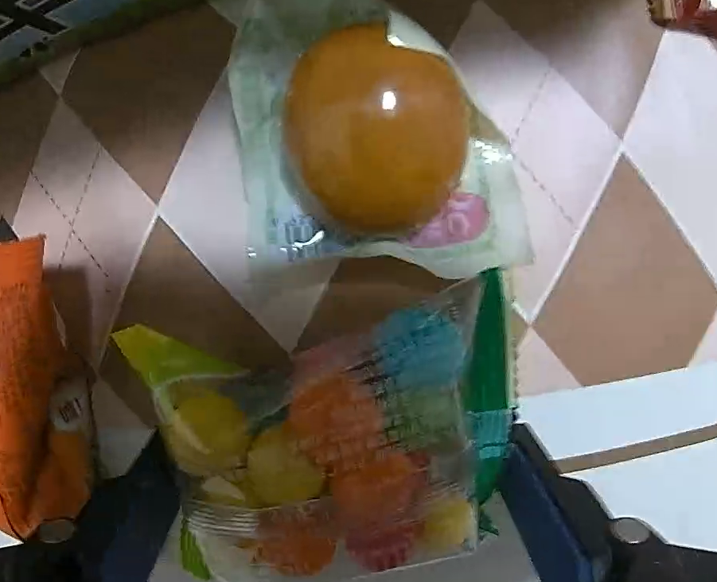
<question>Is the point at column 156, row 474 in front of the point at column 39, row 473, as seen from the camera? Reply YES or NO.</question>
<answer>YES</answer>
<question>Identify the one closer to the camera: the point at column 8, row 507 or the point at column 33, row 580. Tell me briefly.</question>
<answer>It's the point at column 33, row 580.</answer>
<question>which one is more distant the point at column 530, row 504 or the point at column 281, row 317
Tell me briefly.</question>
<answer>My answer is the point at column 281, row 317.</answer>
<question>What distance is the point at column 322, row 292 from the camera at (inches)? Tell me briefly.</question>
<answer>Close to 5.5 in.</answer>
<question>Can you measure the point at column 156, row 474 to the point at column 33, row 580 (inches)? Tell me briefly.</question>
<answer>Close to 1.6 in.</answer>
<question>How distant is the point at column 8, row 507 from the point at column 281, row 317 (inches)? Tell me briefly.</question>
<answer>approx 4.3 in</answer>
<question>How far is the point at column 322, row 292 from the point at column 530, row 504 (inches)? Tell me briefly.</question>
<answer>About 3.1 in, straight-line.</answer>
